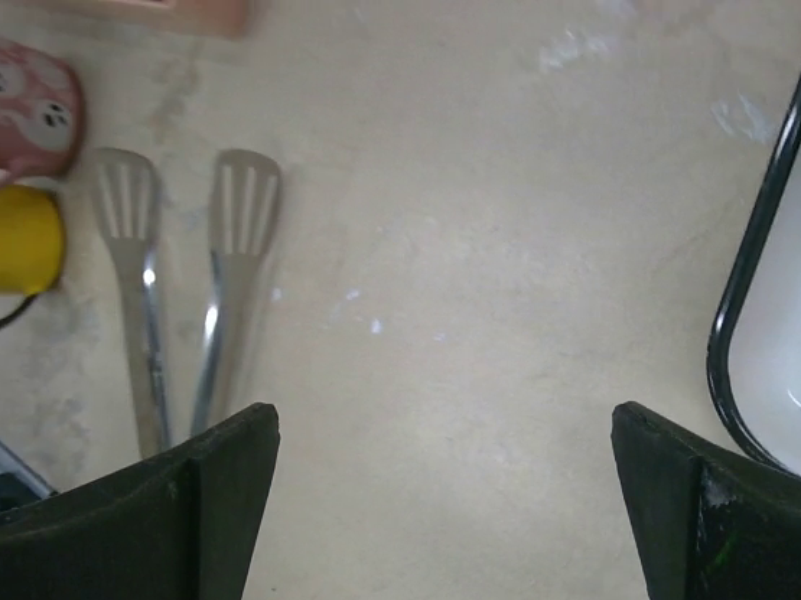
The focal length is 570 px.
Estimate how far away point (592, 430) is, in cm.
23.8
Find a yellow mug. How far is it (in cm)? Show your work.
Pixel: (20, 227)
Edge pixels: (20, 186), (20, 313)
Size in the image = 313 - 186 = 127 px
True size ≈ 9.1 cm
Depth = focal length · true size / size in the image = 570 · 9.1 / 127 = 40.8 cm
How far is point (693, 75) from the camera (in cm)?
21.0
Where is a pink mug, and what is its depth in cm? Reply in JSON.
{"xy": [29, 94], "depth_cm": 36.8}
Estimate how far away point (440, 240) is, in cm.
26.7
